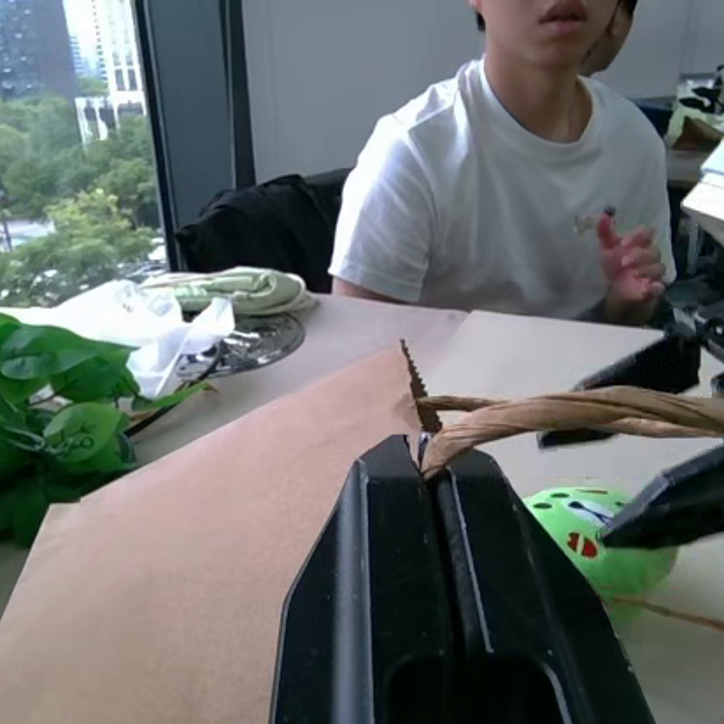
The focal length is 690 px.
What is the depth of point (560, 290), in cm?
86.9
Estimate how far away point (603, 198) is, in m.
0.860
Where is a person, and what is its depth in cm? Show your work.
Pixel: (502, 156)
Edges: (369, 140), (664, 165)
Apparent size = √((664 - 369)² + (165 - 140)²) = 296 px
True size ≈ 38.2 cm
Distance = focal length · true size / apparent size = 690 · 38.2 / 296 = 89.0 cm
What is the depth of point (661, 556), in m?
0.296
